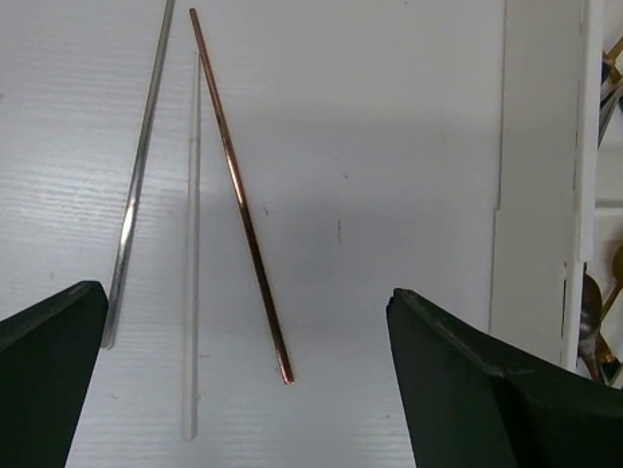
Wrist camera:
Give me the range from the camera to the spot at column 496, row 153.
33.7 cm, roughly.
Which of these is closer to the viewer: the spot at column 399, row 14 or the spot at column 571, row 402?
That would be the spot at column 571, row 402.
what depth is the spot at column 161, row 336 at
It's 31.3 cm away.
how far between the spot at column 161, row 336 and the spot at column 480, row 392
Around 25.5 cm, point to point.
